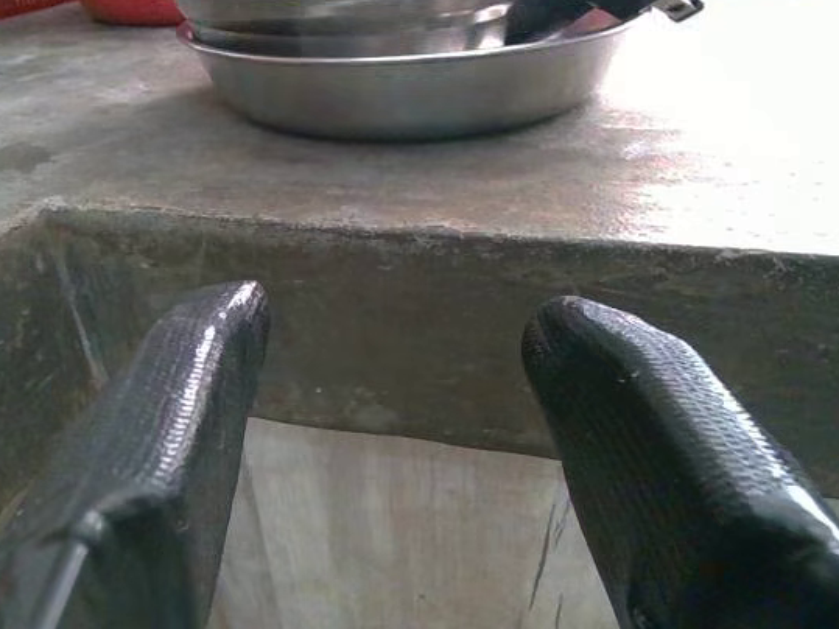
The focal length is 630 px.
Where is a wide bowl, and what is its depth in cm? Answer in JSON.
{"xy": [400, 98], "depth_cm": 20.8}
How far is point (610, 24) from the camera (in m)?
0.227
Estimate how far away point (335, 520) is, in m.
0.272
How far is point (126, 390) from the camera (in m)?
0.067
